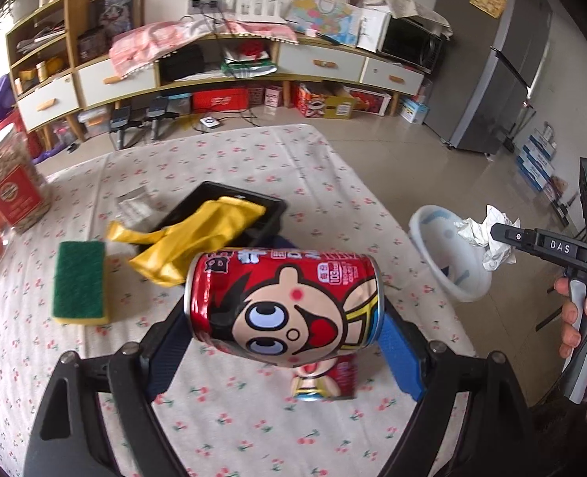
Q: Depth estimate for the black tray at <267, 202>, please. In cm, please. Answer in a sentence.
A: The camera is 23.0 cm from the black tray at <267, 202>.
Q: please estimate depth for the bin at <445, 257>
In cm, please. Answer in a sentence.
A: I'd say 43.7 cm.
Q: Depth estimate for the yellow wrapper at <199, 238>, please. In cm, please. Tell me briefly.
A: Depth: 19.2 cm.
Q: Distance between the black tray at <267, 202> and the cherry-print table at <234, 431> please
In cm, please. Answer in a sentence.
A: I'd say 21.3 cm.
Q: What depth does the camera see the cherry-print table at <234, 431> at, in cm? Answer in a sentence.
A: I'd estimate 15.0 cm.
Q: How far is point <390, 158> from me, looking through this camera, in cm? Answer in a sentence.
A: The camera is 104.4 cm from point <390, 158>.
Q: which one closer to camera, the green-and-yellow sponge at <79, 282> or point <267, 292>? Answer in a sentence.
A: I'd say point <267, 292>.
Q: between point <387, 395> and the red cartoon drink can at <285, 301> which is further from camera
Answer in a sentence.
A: The more distant is point <387, 395>.
